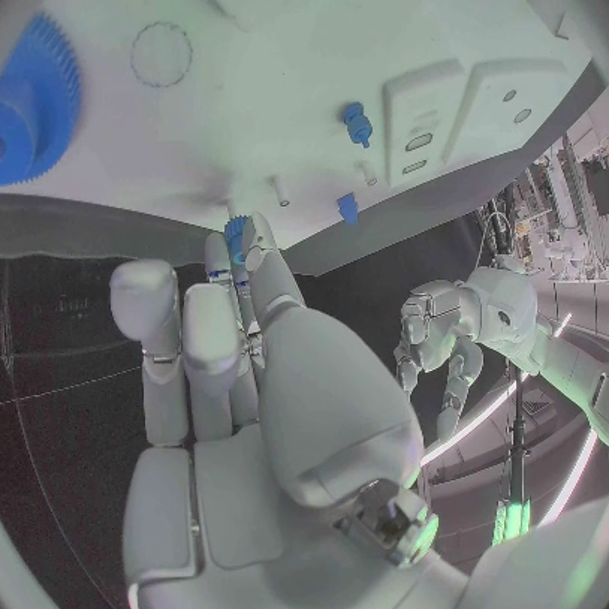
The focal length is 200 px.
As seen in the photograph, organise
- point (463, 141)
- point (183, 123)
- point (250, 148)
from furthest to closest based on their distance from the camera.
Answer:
point (463, 141), point (250, 148), point (183, 123)

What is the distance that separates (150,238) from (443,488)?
3.467 m

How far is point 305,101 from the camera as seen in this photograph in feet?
0.275

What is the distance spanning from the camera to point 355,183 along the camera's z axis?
18.7 cm

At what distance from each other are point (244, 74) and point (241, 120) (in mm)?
23

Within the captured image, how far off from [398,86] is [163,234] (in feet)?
0.626

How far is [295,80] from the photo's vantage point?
0.231 ft

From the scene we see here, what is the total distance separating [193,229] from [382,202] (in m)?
0.237

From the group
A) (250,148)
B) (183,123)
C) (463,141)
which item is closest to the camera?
(183,123)

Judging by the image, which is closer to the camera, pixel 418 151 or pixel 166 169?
pixel 166 169

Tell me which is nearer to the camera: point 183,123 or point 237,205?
point 183,123

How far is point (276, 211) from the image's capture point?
0.626ft

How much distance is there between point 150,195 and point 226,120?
63 mm

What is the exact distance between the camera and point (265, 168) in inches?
4.90

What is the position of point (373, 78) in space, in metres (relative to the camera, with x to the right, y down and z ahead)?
(0.037, -0.095, 0.077)

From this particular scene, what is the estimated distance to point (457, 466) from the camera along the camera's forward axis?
2.069 meters

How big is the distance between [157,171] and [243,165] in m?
0.053

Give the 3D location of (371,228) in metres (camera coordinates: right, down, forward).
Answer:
(0.127, -0.114, 0.358)

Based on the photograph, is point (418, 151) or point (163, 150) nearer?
point (163, 150)

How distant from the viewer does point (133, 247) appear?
136mm

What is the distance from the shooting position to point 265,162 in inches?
4.68

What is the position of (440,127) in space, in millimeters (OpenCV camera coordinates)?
(111, -113, 117)

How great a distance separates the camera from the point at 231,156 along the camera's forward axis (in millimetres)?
101
